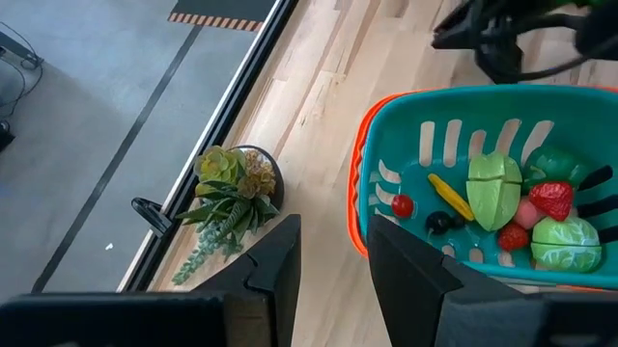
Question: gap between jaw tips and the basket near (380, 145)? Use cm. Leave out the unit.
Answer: 23.1

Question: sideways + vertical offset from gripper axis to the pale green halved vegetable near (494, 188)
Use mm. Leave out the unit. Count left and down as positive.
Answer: [-166, 58]

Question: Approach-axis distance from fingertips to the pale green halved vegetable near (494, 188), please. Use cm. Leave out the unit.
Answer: 18.2

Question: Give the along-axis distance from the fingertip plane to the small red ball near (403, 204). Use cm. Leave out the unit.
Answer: 21.2

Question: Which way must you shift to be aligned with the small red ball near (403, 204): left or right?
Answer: right

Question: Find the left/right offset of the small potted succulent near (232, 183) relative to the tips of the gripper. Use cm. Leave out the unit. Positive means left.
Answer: 9.2

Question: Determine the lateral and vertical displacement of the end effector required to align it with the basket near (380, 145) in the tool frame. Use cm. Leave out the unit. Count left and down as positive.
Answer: [-6.2, 2.5]

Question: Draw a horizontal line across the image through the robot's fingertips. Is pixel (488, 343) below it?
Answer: yes

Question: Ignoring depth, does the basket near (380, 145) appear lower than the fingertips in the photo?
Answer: no

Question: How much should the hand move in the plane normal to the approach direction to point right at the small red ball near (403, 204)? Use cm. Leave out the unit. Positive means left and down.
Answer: [-8.9, 8.9]

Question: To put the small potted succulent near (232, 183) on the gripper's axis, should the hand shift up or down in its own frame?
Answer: down

